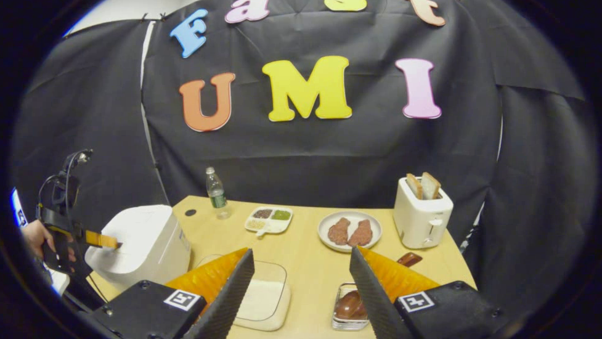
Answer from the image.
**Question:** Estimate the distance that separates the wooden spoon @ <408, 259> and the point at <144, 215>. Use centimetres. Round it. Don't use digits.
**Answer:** sixty centimetres

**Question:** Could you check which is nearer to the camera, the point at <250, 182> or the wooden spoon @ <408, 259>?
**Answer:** the wooden spoon @ <408, 259>

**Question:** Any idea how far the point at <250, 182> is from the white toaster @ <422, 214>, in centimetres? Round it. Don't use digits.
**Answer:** seventy-five centimetres

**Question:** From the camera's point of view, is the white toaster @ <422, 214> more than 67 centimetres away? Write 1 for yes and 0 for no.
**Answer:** 0

